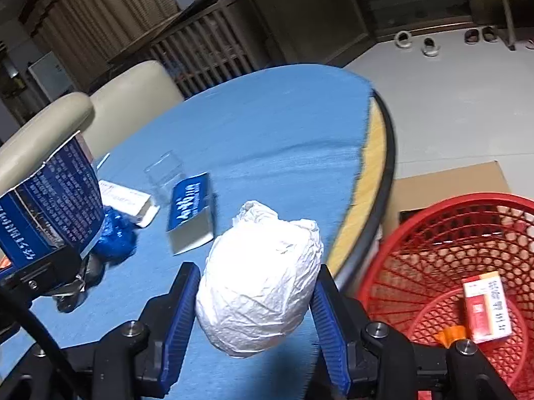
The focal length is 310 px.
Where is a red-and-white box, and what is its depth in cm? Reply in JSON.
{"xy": [487, 306], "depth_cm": 24.9}
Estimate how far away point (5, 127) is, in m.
3.72
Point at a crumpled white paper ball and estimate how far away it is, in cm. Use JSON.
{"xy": [261, 286], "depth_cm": 10.0}
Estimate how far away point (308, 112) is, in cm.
46.0
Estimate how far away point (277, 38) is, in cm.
183.8
